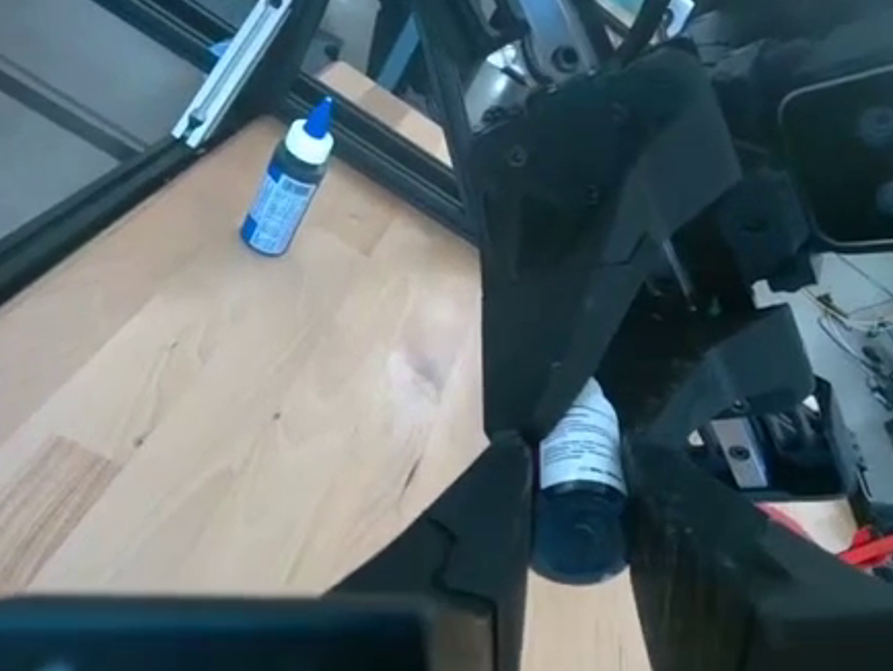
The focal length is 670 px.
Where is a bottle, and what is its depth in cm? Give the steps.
Position in the image: (293, 178)
Endpoints: (270, 164), (317, 185)
Size in pixels = √((317 - 270)² + (185 - 164)²) = 51 px
True size ≈ 3.1 cm
Depth = focal length · true size / size in pixels = 670 · 3.1 / 51 = 40.7 cm
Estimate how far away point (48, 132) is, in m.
1.599
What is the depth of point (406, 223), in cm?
59.0
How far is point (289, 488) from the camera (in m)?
0.357
